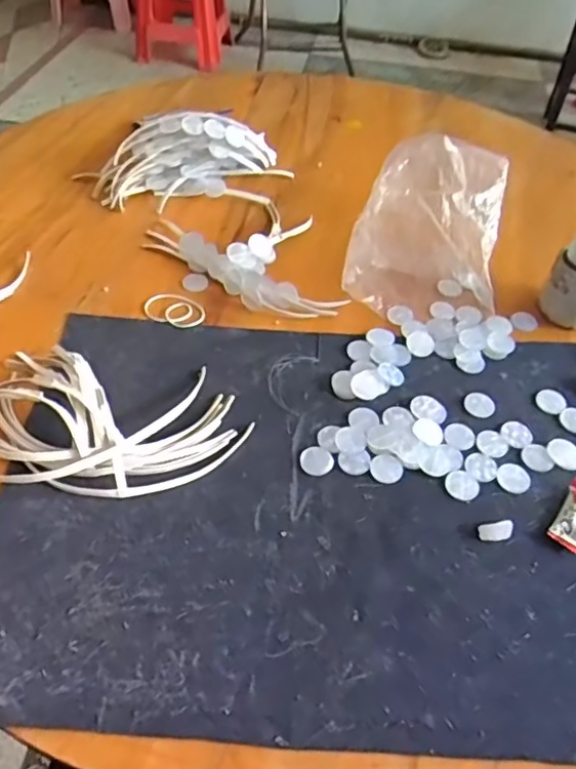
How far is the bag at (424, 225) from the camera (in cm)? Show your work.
Opposite edges: (424, 133), (424, 319)
True size ≈ 19.2 cm
Size in the image = 319 − 133 = 186 px
Focal length ≈ 610 px
Distance = focal length × true size / size in the image = 610 × 19.2 / 186 = 63.0 cm
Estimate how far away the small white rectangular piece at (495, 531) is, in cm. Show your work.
Opposite edges: (477, 535), (513, 529)
True size ≈ 2.7 cm
Size in the image = √((513 − 477)² + (535 − 529)²) = 36 px
Distance = focal length × true size / size in the image = 610 × 2.7 / 36 = 45.8 cm
